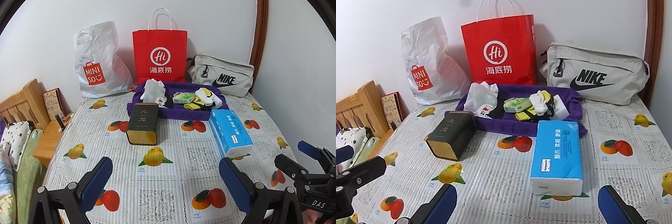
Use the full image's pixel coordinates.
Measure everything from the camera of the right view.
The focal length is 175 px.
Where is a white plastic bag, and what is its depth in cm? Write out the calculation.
Location: (478, 95)
Opposite edges: (467, 94), (497, 103)
Size in the image = √((497 - 467)² + (103 - 94)²) = 31 px
Real size ≈ 9.6 cm
Depth = focal length · real size / size in the image = 175 · 9.6 / 31 = 54.2 cm
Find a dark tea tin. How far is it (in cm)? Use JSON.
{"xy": [452, 138], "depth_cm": 36.5}
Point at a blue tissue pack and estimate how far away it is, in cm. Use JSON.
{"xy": [557, 152], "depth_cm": 30.8}
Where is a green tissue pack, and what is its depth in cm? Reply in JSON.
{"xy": [515, 105], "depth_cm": 46.2}
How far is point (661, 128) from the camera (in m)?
0.562
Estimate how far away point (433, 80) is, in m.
0.528
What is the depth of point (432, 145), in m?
0.373
